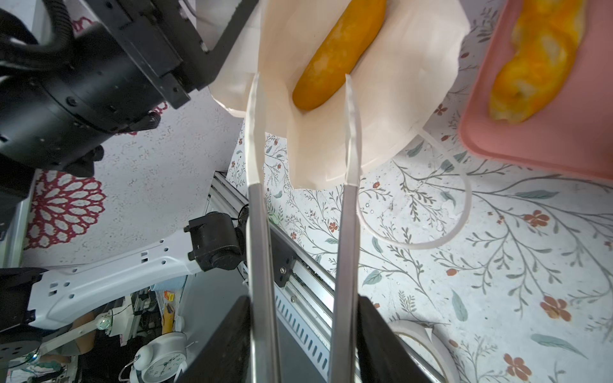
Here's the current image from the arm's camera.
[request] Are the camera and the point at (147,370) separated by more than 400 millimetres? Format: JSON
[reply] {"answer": true}
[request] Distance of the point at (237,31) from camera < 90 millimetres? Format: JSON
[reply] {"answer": false}
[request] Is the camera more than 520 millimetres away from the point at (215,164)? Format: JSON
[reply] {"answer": true}
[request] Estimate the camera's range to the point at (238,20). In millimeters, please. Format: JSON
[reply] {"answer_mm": 172}
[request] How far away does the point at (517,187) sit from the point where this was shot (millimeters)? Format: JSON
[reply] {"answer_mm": 216}
